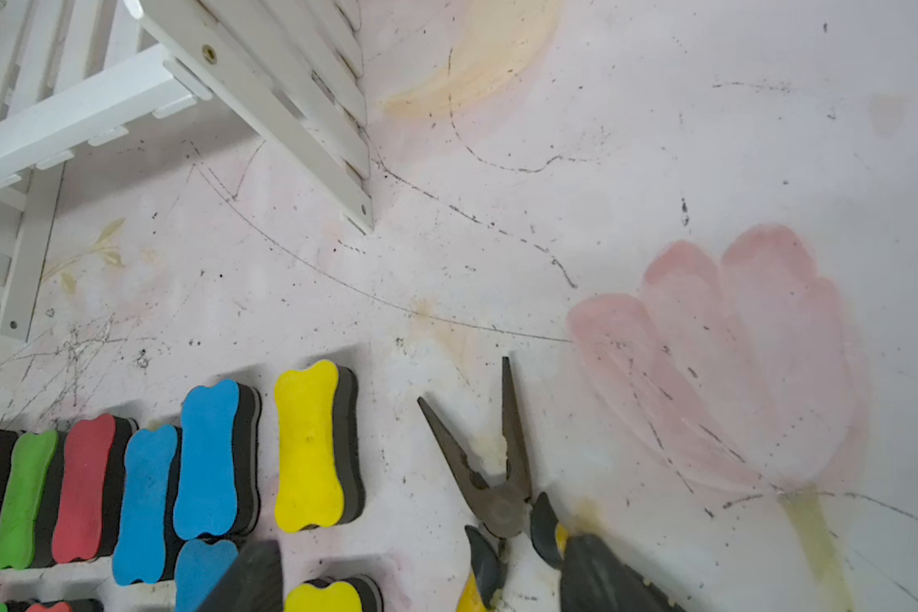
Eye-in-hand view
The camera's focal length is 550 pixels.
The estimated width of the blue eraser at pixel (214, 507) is 1.6 in.
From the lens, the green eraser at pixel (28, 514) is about 12.4 in away.
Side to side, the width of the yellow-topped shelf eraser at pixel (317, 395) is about 1.5 in.
